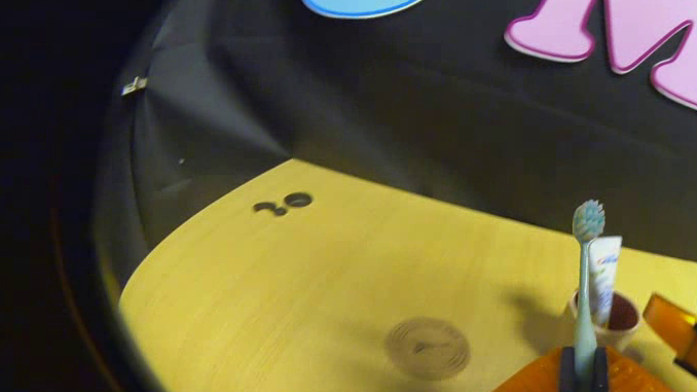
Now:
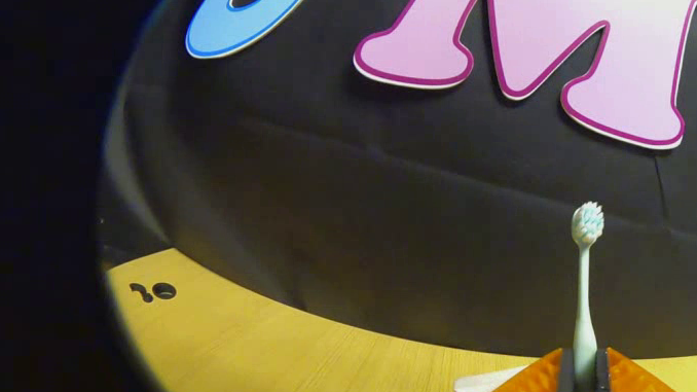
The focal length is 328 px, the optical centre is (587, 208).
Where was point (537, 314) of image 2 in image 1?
[610, 211]
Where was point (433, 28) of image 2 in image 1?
[565, 17]
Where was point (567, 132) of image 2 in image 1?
[652, 96]
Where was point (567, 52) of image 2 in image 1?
[660, 42]
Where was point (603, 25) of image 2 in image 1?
[689, 23]
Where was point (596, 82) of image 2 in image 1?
[677, 65]
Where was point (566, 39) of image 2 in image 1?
[661, 32]
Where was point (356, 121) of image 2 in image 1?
[505, 77]
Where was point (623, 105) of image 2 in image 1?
[694, 82]
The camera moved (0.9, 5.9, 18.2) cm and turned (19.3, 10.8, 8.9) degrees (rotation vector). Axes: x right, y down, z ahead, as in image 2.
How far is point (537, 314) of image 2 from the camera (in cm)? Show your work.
Same point in image 1: (610, 211)
Lens distortion: too large to triangulate
Depth by eye ≈ 36.7 cm
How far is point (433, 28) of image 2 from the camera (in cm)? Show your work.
Same point in image 1: (565, 17)
Lens distortion: too large to triangulate
Depth by eye ≈ 25.2 cm
